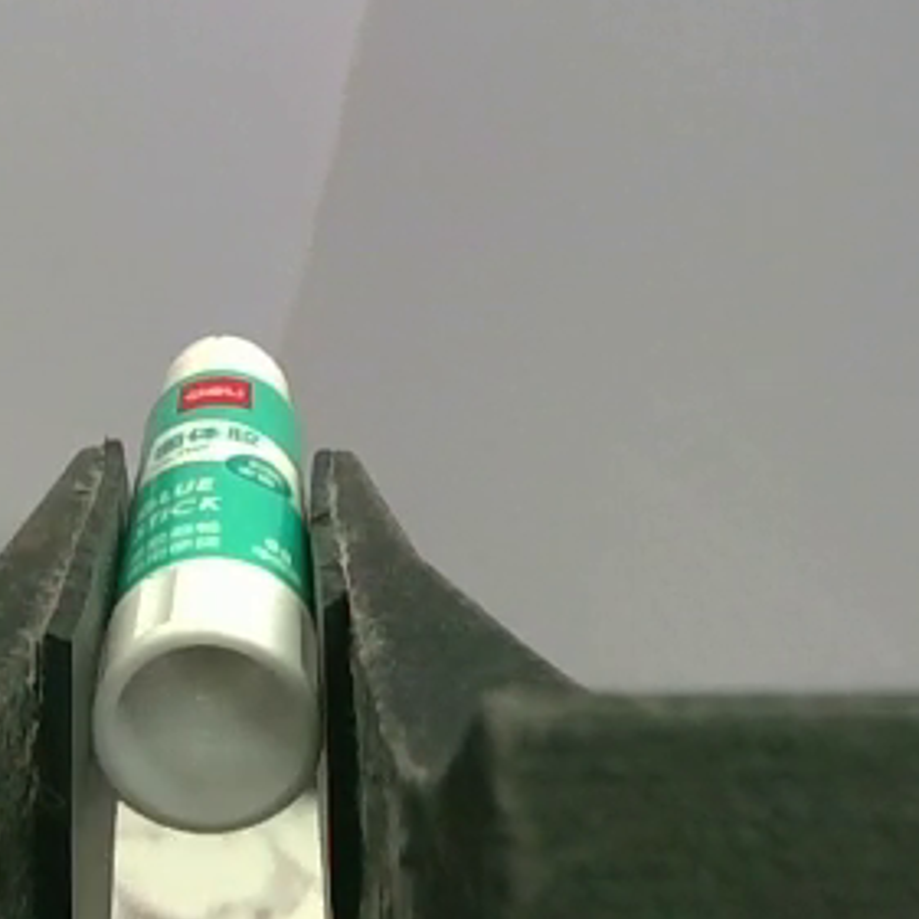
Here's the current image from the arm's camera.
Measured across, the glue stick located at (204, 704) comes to seventeen millimetres.
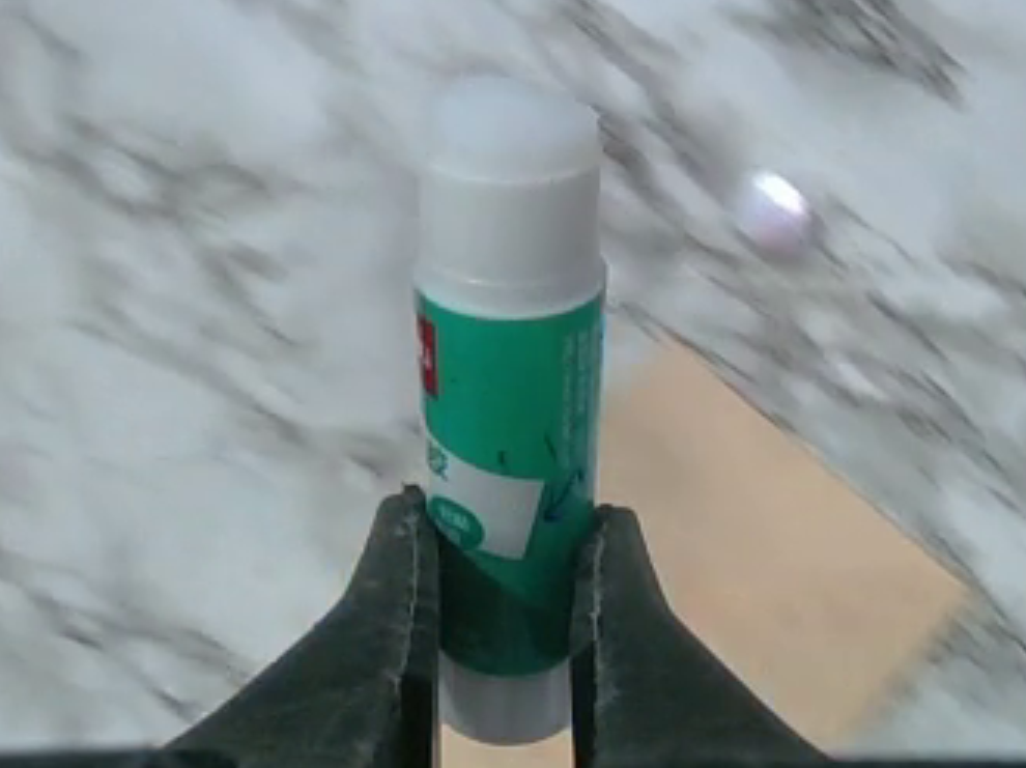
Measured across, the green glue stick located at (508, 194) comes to eighteen millimetres.
